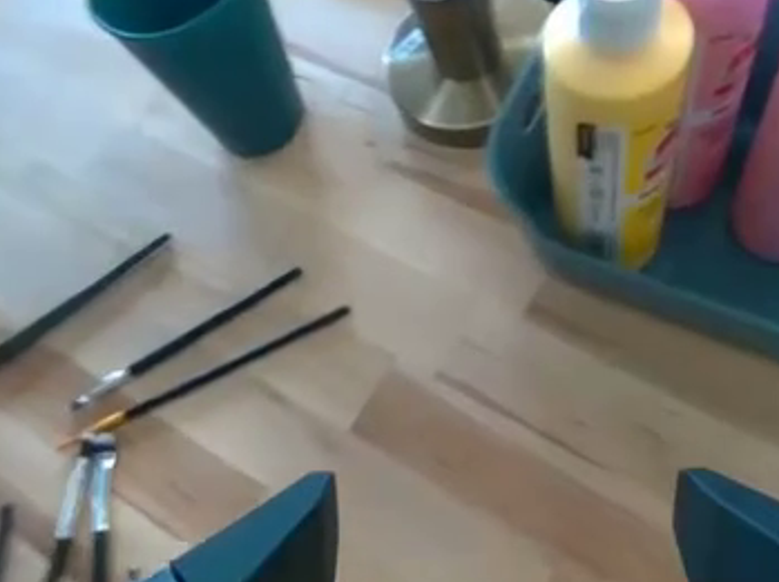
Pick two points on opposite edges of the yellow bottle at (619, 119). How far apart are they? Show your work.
Actual span ≈ 4.4 cm
Edge pixels: (547, 119), (675, 119)
Apparent span = 675 − 547 = 128 px
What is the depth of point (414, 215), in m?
0.388
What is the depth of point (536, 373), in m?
0.348
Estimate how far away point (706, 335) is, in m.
0.340
